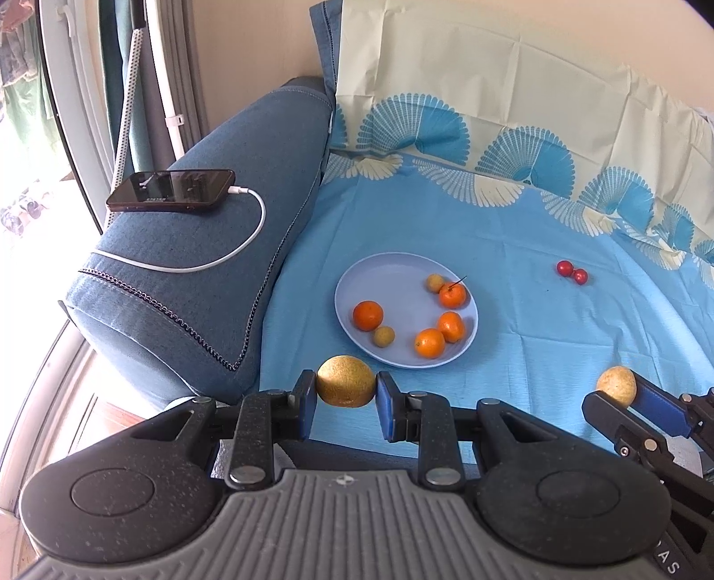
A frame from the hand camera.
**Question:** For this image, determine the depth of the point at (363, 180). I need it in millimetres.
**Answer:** ~673 millimetres.

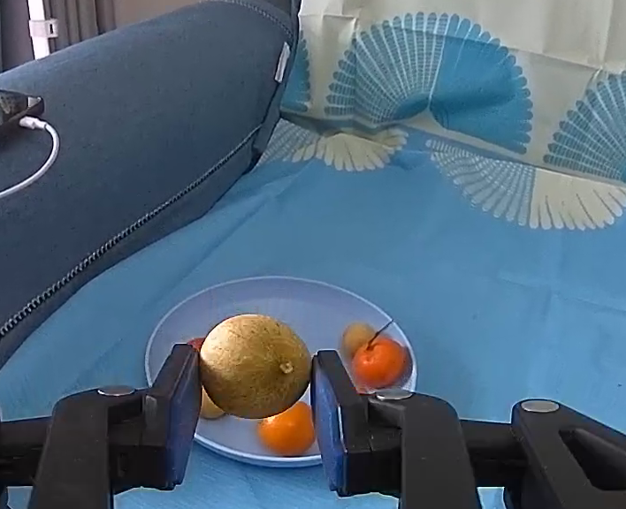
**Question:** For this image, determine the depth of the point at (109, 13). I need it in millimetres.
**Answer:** ~1189 millimetres.

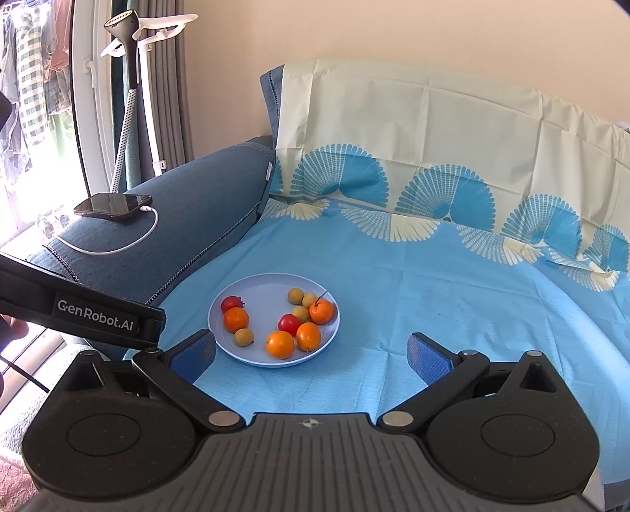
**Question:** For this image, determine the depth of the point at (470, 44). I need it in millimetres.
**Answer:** ~570 millimetres.

